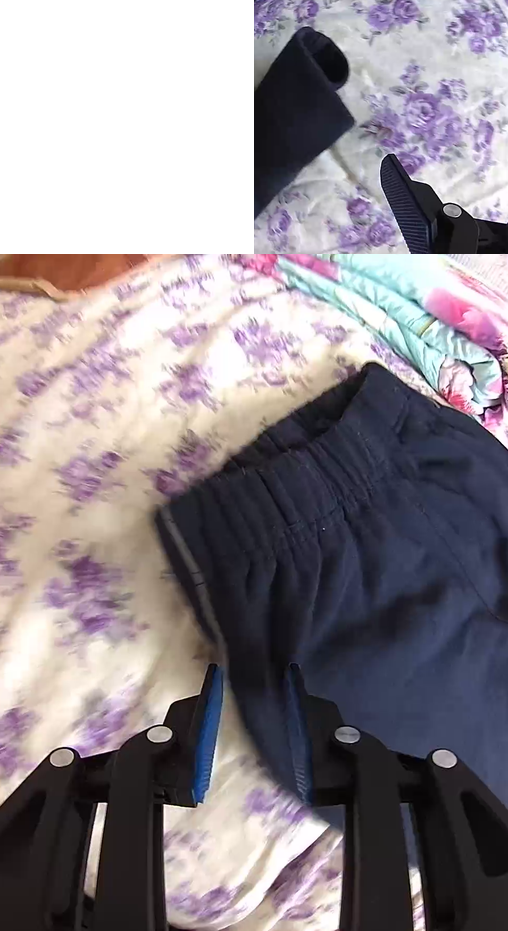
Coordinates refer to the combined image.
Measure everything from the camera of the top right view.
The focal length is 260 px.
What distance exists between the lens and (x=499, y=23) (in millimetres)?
189

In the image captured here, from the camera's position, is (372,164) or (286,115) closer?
(286,115)

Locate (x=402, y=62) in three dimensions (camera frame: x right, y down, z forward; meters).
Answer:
(0.016, -0.044, 0.179)

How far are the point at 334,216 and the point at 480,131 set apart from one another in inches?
4.68

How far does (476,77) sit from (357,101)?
9.1 centimetres

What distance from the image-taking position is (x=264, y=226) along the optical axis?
0.554 feet

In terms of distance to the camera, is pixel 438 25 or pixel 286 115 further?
pixel 438 25

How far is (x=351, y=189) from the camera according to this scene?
0.576 ft

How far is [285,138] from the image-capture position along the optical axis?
0.143m

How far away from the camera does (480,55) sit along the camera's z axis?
0.185 metres

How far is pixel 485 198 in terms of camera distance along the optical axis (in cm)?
18.3

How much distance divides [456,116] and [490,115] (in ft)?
0.097

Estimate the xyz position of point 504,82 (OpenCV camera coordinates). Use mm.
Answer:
(99, -30, 187)

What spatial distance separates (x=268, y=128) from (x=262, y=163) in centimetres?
2.5

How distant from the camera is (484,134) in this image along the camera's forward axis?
18.3 cm

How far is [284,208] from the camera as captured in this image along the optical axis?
0.562ft
